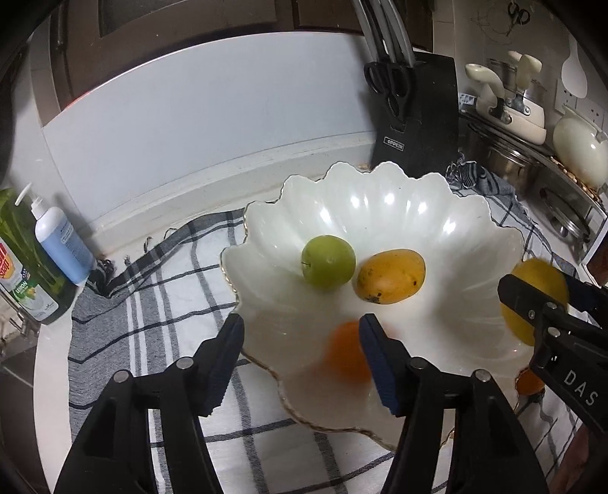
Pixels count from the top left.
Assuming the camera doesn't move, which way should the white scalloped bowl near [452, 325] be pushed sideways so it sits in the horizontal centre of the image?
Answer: left
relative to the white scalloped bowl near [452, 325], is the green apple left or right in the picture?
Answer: left
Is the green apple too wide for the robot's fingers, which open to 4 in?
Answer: no
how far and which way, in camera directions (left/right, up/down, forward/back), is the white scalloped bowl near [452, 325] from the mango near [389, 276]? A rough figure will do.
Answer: right: 3 in, down: 2 in, back: 0 in
